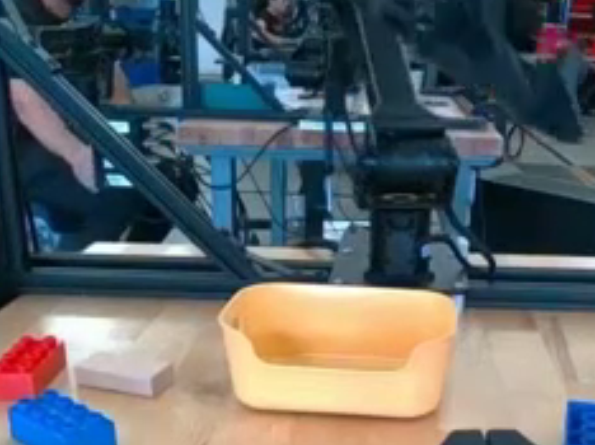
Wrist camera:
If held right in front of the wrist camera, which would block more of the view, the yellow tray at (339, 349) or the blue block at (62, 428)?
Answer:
The yellow tray
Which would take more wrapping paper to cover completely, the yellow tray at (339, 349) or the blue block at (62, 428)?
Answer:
The yellow tray
